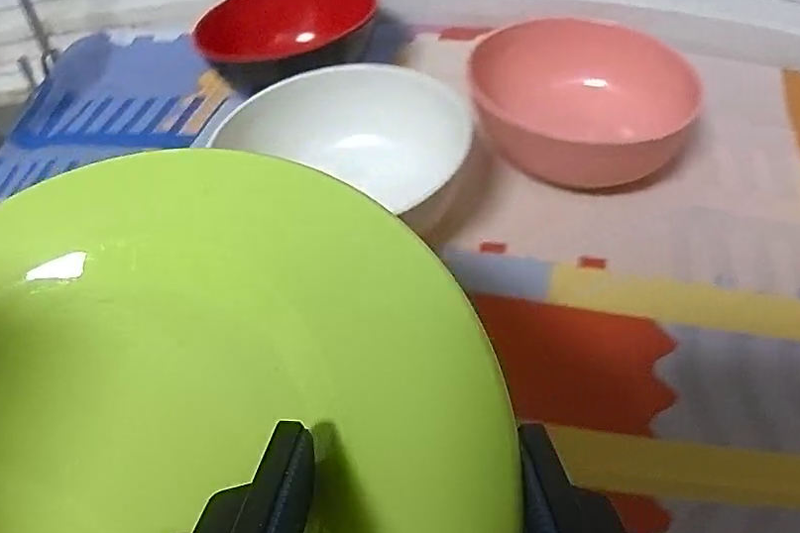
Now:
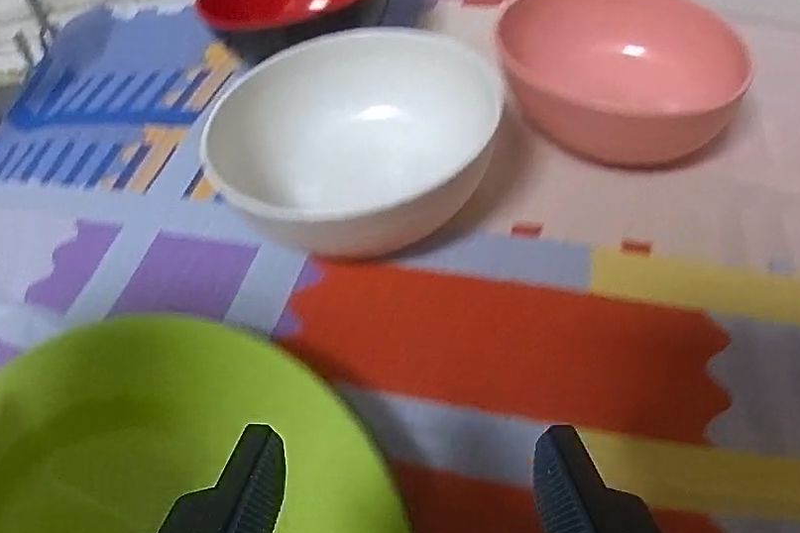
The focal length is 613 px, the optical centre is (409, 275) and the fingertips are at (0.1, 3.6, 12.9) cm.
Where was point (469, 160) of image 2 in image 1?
[440, 184]
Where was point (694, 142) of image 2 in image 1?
[648, 166]
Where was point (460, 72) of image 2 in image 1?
[433, 105]
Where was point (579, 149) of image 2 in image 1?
[542, 174]
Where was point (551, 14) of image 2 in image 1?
[519, 50]
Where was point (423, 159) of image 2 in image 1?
[399, 184]
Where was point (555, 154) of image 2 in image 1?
[520, 178]
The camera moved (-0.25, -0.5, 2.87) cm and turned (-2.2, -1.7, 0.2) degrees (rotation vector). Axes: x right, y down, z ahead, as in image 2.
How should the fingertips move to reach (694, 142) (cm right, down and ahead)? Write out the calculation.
In image 1: (648, 166)
Lens distortion: too large to triangulate
Depth by eye: about 24.6 cm
Right of the camera: about 12.6 cm
Down from the camera: about -5.9 cm
From the fingertips = (right, down, depth) - fingertips = (12.6, -5.9, 24.6) - (0.1, 3.6, 12.9) = (12.5, -9.5, 11.7) cm
Between the fingers? no
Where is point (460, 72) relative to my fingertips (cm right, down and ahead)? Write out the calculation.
In image 1: (433, 105)
Lens distortion: small
Corrected for the turn = (433, 105) rotated by (2.2, 1.7, -0.2) degrees = (451, 79)
Parallax in x = 451 - 460 = -9 px, too small to triangulate
Depth by eye: about 26.6 cm
Right of the camera: about 2.3 cm
Down from the camera: about -9.2 cm
From the fingertips = (right, down, depth) - fingertips = (2.3, -9.2, 26.6) - (0.1, 3.6, 12.9) = (2.2, -12.8, 13.7) cm
Between the fingers? no
